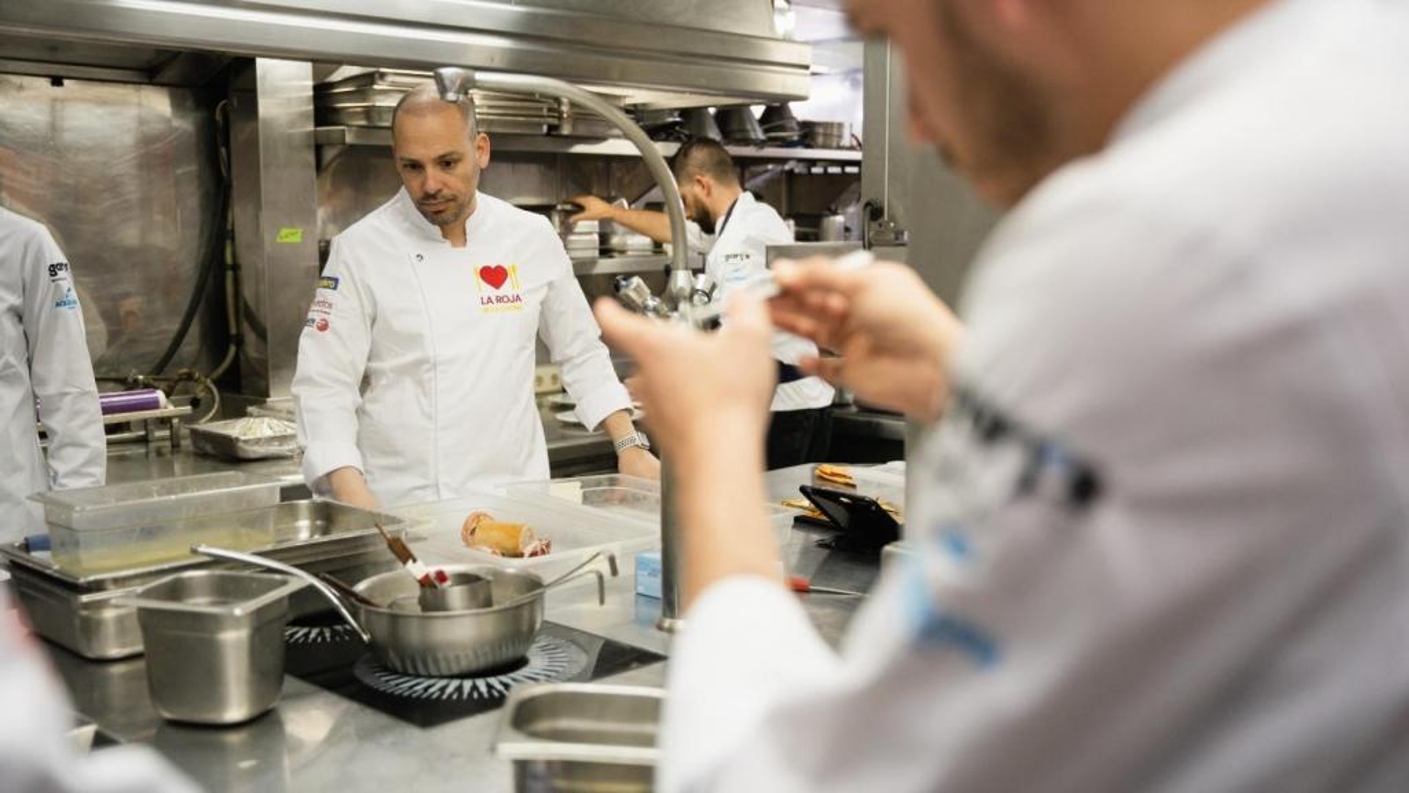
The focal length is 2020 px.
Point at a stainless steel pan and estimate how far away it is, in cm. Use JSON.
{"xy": [436, 627], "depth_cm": 243.9}
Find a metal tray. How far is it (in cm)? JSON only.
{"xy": [120, 621], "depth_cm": 257.2}
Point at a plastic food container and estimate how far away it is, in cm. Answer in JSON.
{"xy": [626, 500], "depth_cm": 330.6}
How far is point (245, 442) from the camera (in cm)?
440.4
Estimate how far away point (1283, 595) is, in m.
1.487
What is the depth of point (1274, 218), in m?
1.471
